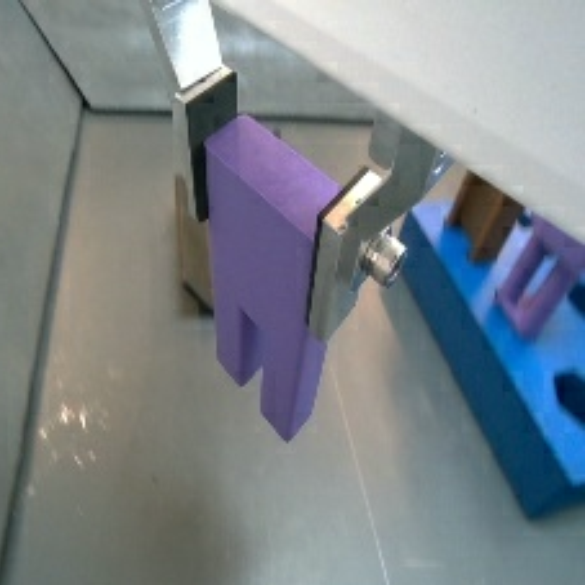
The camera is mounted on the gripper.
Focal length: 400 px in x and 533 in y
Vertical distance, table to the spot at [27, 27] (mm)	63
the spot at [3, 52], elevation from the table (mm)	71
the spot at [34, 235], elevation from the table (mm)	22
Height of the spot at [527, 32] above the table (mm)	262
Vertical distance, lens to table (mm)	281
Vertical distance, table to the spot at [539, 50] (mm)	261
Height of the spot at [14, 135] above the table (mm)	50
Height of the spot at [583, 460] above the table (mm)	49
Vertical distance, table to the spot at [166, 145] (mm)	0
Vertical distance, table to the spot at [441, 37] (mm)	258
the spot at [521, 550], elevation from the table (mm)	0
